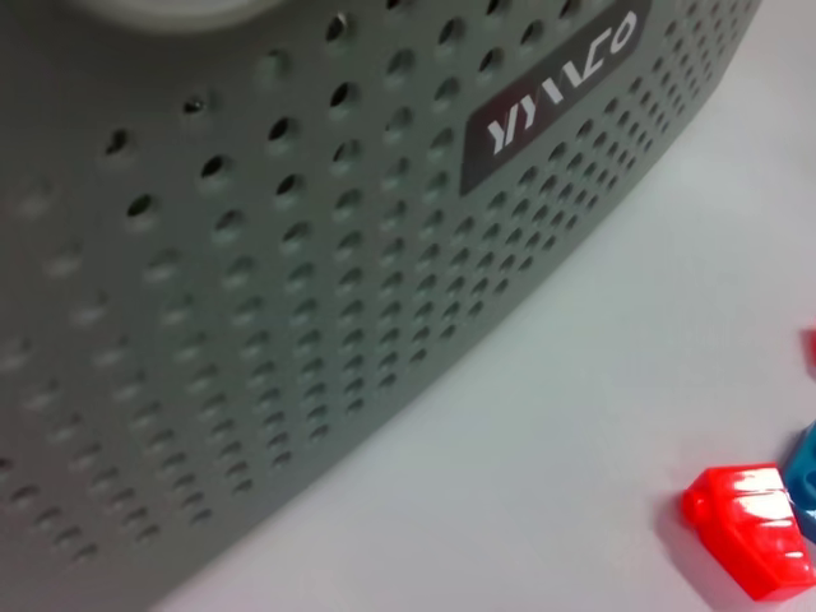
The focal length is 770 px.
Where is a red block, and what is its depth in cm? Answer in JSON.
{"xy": [751, 528], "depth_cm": 19.6}
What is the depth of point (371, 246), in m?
0.136
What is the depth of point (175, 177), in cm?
9.2
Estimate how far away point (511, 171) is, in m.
0.159
